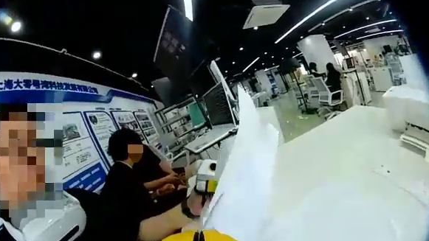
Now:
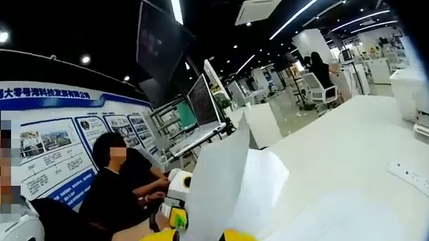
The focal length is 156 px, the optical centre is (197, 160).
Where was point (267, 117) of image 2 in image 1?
[271, 119]
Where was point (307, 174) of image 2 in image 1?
[309, 169]
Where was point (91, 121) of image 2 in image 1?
[99, 116]
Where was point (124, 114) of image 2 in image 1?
[130, 110]
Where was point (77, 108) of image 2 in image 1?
[85, 103]
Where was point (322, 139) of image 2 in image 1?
[322, 143]
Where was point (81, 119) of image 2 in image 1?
[90, 113]
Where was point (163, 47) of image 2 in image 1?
[185, 51]
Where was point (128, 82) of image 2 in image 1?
[135, 79]
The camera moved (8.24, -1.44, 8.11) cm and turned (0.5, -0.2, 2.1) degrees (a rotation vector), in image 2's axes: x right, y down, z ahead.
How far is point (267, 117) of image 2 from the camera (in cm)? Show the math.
Same point in image 1: (271, 119)
Lens distortion: too large to triangulate
Depth ≈ 176.6 cm
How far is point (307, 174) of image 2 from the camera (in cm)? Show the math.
Same point in image 1: (309, 169)
Lens distortion: too large to triangulate
Depth ≈ 29.9 cm
